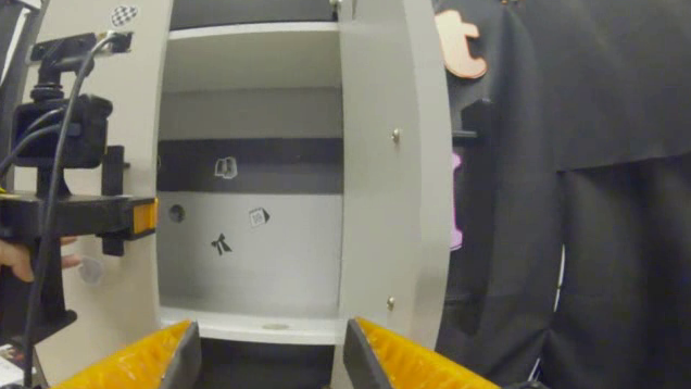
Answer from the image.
distance camera the stickers @ [225, 167]
It's 0.657 m away.
Distance of the spot at [45, 117] from camera < 0.12 m?
Nope.
Range to the spot at [353, 15]?
Roughly 0.289 m.
How far away does the spot at [235, 35] sit from the point where this was shot?
Approximately 0.397 m.
Which would the camera see as farther away: the spot at [247, 134] or the spot at [84, 237]?
I think the spot at [247, 134].
Guess how far the spot at [108, 27] is from the lens.
0.352 m, roughly.
Is the spot at [493, 377] out past 2 m from the camera?
Nope.
